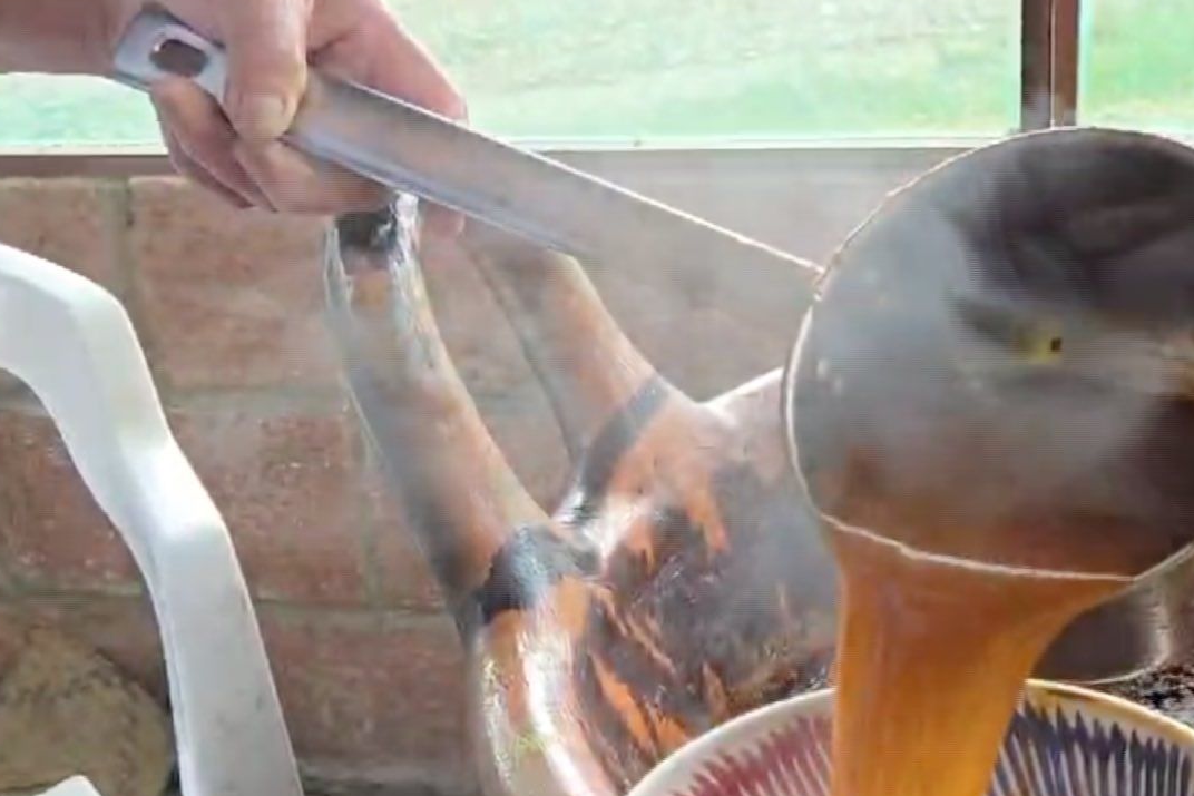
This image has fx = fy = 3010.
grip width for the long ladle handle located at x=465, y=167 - 0.022 metres
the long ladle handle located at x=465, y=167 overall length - 0.218 metres
